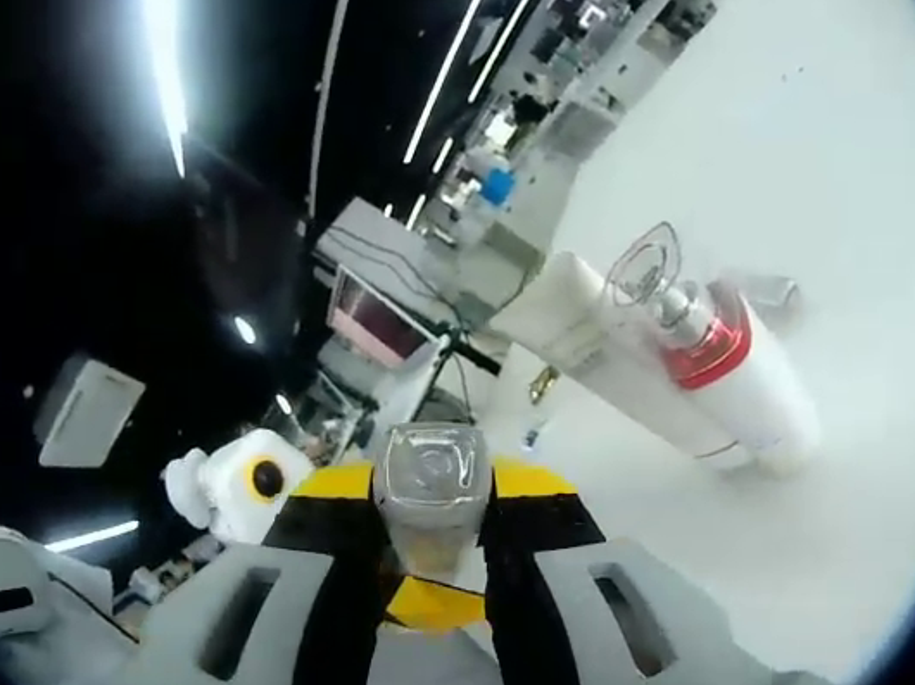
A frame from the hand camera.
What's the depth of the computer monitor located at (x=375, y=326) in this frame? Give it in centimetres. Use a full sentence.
In this image, the depth of the computer monitor located at (x=375, y=326) is roughly 80.9 cm.

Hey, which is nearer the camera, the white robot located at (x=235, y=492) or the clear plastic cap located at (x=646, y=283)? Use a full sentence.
Out of the white robot located at (x=235, y=492) and the clear plastic cap located at (x=646, y=283), closest to the camera is the clear plastic cap.

